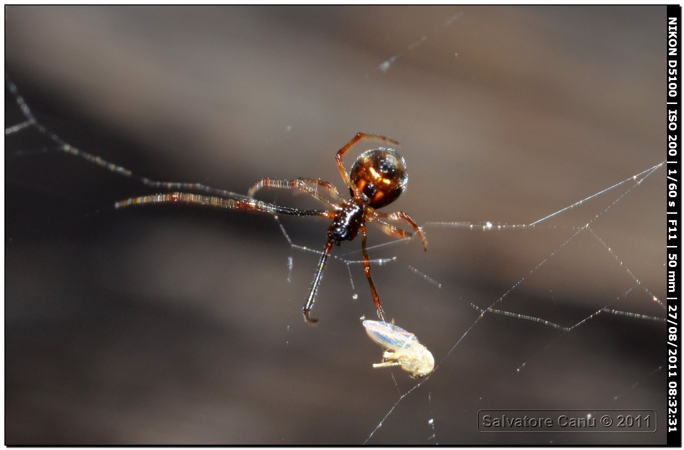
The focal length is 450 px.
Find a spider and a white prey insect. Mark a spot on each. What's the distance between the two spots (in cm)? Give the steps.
Spider: at (345, 214), depth ≈ 2.1 cm
White prey insect: at (400, 348), depth ≈ 1.7 cm
Difference in the image plane ≈ 0.6 cm
Depth difference = 2.1 − 1.7 = 0.4 cm
Straight-line distance = √(difference in the image plane² + depth difference²) = √(0.6² + 0.4²) = 0.7 cm
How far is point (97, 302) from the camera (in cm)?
2.9
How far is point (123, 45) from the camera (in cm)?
2.7
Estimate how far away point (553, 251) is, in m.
0.03
